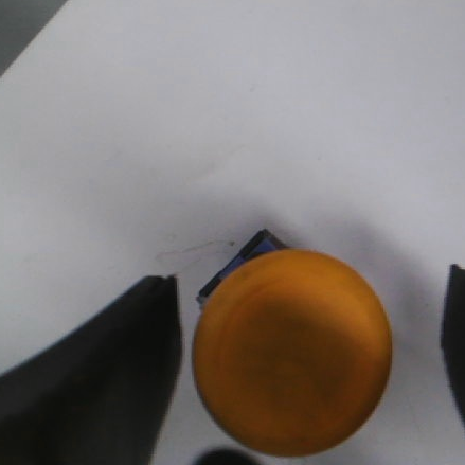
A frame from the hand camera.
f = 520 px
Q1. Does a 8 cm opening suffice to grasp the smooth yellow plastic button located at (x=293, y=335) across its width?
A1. Yep

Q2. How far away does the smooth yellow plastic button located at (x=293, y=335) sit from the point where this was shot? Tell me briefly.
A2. 10.0 cm, roughly.

